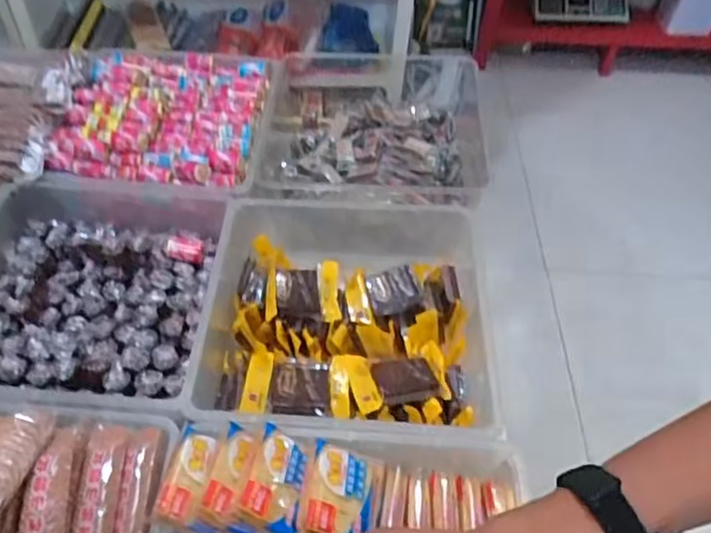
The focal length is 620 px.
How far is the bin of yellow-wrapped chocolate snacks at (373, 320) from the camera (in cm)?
69.5
